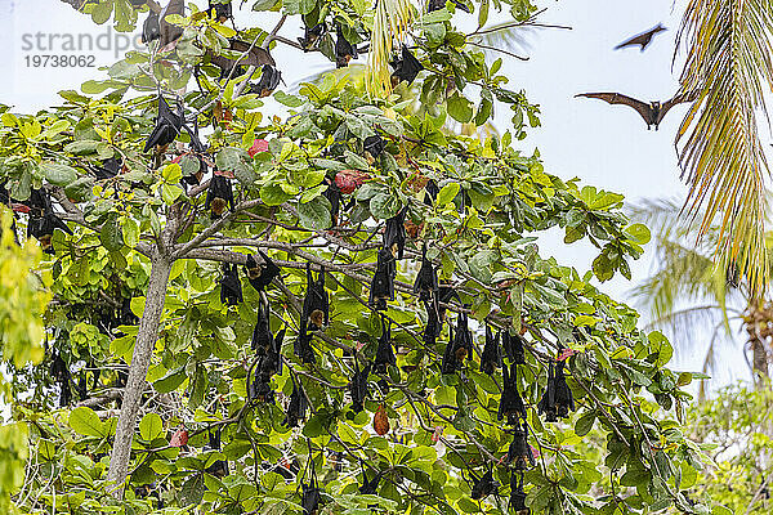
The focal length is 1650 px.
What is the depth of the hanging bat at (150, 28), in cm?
451.2
